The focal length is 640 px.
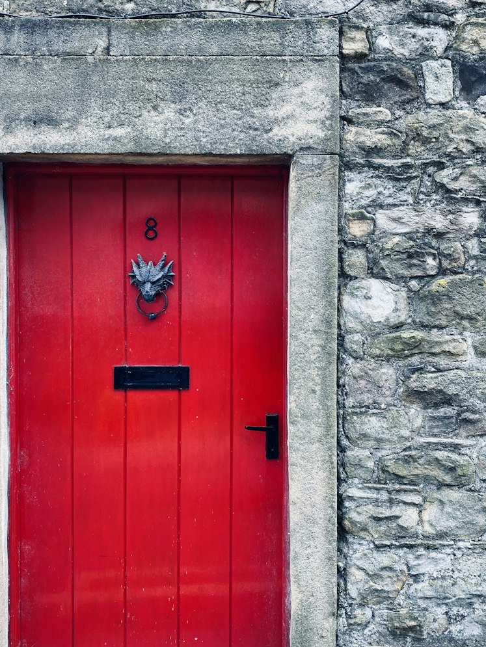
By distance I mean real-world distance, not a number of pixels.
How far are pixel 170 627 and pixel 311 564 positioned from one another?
0.70m

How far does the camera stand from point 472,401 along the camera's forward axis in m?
2.39

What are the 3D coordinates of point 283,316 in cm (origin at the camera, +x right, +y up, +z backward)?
(17, 3, -260)

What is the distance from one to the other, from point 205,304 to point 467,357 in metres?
1.05

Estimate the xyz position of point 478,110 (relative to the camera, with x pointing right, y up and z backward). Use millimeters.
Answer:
(894, 809, -2397)

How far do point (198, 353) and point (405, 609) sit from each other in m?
1.28

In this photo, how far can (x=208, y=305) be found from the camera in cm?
262

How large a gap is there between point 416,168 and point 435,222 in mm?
216

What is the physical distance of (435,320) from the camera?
239 cm

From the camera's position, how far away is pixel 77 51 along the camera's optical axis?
2389 mm

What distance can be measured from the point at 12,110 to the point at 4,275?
63 cm

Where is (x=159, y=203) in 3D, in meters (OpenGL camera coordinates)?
(-0.34, 0.49, -2.61)

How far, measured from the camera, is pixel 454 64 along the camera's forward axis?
2397 mm

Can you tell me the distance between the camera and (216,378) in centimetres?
261

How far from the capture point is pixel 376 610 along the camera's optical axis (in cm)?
240

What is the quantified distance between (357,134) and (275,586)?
185cm

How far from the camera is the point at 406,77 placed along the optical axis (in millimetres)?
2390

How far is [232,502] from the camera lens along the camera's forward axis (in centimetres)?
262
